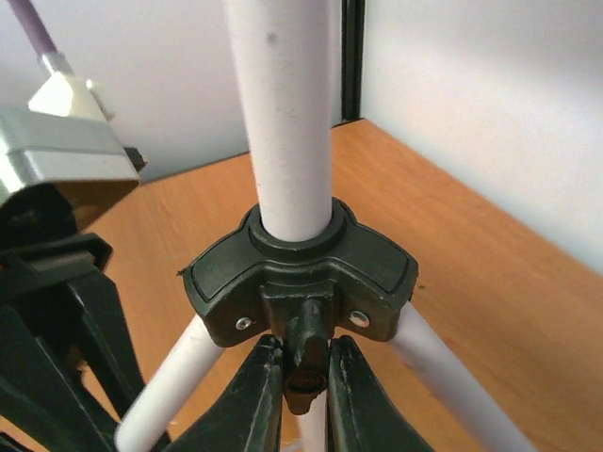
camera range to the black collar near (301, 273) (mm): 92
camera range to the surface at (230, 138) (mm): 675
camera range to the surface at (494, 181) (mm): 480
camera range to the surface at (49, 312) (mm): 141
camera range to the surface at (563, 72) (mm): 361
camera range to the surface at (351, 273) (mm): 91
